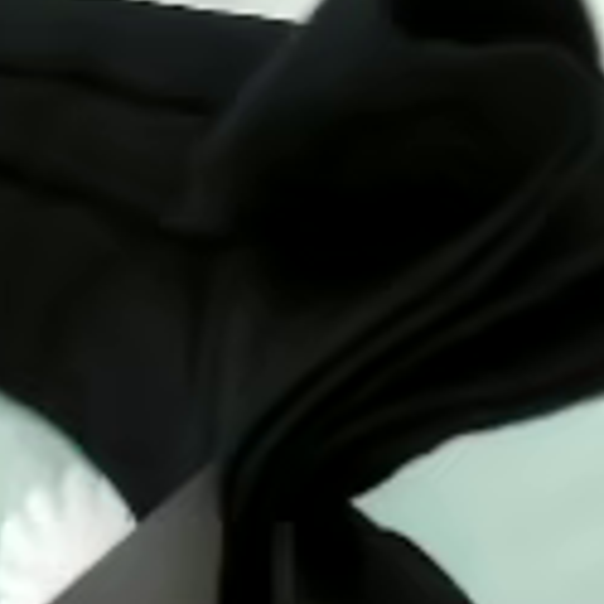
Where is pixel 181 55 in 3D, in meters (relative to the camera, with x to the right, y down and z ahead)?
(-0.044, -0.089, 0.395)

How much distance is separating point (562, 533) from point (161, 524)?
24.1 cm

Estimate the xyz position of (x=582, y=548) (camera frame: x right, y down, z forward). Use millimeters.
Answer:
(91, 80, 370)

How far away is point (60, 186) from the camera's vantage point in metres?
0.40

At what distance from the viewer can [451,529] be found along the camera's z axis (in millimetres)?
388

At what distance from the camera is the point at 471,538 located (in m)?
0.39

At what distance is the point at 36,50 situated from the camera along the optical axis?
1.340 ft

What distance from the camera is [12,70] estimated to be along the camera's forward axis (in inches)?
16.13

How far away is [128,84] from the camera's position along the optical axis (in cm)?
39.7

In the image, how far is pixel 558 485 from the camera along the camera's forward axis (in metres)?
0.37

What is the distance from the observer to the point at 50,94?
0.40m

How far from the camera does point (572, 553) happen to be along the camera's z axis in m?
0.37

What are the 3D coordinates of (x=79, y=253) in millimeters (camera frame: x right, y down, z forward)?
(-81, -18, 401)
